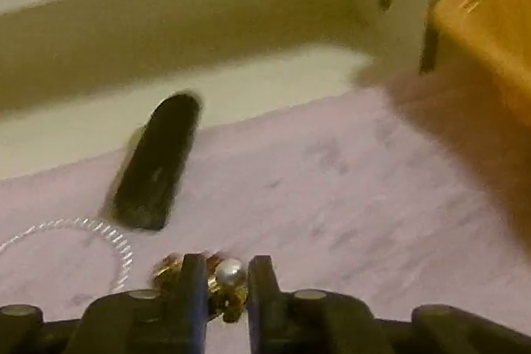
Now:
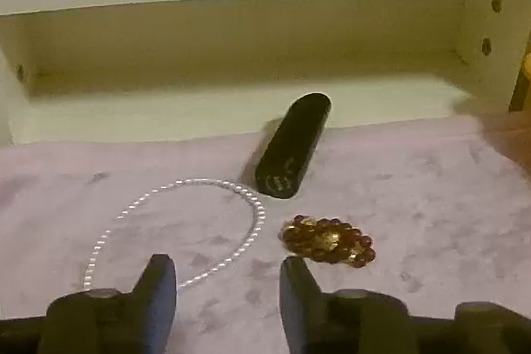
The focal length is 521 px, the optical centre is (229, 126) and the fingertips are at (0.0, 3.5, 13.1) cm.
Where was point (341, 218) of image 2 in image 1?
[223, 249]
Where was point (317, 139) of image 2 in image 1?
[188, 149]
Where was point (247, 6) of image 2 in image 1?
[86, 3]
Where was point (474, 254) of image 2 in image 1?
[396, 270]
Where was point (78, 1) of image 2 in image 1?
out of view
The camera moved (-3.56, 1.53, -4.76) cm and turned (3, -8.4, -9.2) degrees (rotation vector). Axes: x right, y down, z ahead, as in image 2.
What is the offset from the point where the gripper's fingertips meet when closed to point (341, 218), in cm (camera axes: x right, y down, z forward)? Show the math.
Same point in image 1: (223, 249)
Lens distortion: small
Corrected for the turn = (223, 249) rotated by (-3, 8.4, 9.2) degrees = (278, 283)
Shift in y = 283 − 218 = 65 px
Pixels from centre = 283 − 126 = 157 px
Depth = (focal length × move down − pixels from centre × move ahead) ÷ shift = (521 × 1.53 − 157 × (-4.76)) ÷ 65 = (797.13 − (-747.32)) ÷ 65 = 1544.45 ÷ 65 = 23.8 cm
Right of the camera ≈ 5.3 cm
Down from the camera ≈ 4.3 cm
From the fingertips = (right, down, depth) − fingertips = (5.3, 4.3, 23.8) − (0.0, 3.5, 13.1) = (5.3, 0.8, 10.7) cm
Between the fingers? no
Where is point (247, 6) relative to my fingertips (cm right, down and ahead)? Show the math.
Same point in image 1: (86, 3)
Lens distortion: small
Corrected for the turn = (86, 3) rotated by (-3, 8.4, 9.2) degrees = (185, 20)
Shift in x = 185 − 247 = -62 px
Pixels from centre = 185 − 229 = -44 px
Depth = (focal length × move right − pixels from centre × move ahead) ÷ shift = (521 × (-3.56) − (-44) × (-4.76)) ÷ (-62) = (-1854.76 − 209.44) ÷ (-62) = -2064.2 ÷ (-62) = 33.3 cm
Right of the camera ≈ 1.2 cm
Down from the camera ≈ -7.8 cm
From the fingertips = (right, down, depth) − fingertips = (1.2, -7.8, 33.3) − (0.0, 3.5, 13.1) = (1.2, -11.3, 20.2) cm
Between the fingers? no
